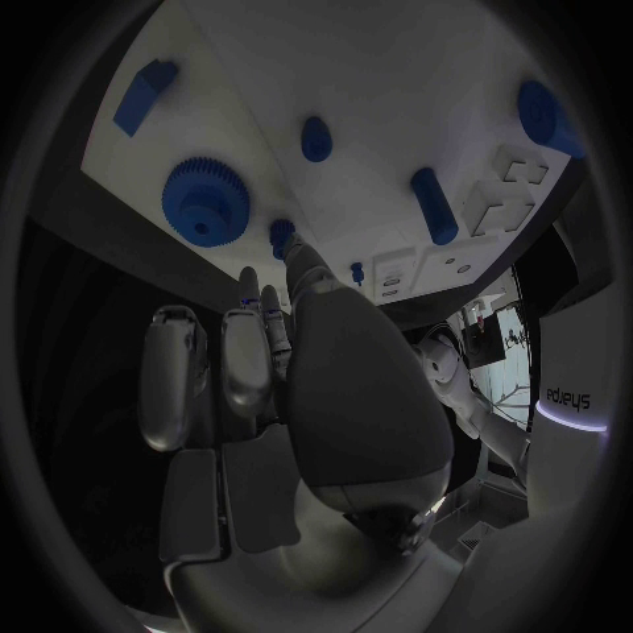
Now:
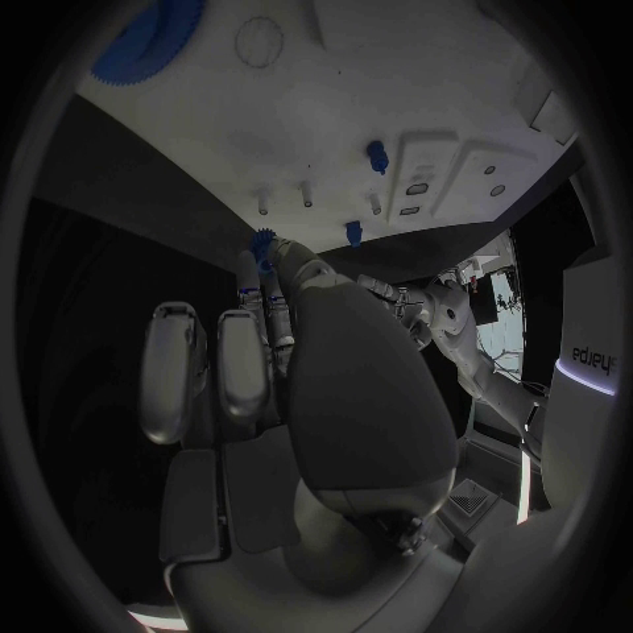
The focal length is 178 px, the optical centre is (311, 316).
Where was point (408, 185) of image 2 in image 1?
[384, 281]
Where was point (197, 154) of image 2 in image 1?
[241, 272]
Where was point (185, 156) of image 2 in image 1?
[234, 272]
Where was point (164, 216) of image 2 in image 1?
[212, 295]
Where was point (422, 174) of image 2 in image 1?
[393, 275]
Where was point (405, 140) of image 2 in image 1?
[375, 261]
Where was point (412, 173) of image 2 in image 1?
[385, 276]
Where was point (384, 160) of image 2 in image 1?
[360, 276]
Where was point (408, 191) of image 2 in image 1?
[385, 284]
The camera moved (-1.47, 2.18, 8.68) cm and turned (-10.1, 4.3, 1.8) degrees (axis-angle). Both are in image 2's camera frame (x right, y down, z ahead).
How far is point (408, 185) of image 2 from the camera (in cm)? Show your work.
Match in image 1: (384, 281)
Lens distortion: too large to triangulate
Depth ≈ 14.3 cm
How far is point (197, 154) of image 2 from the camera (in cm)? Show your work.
Match in image 1: (241, 272)
Lens distortion: too large to triangulate
Depth ≈ 9.1 cm
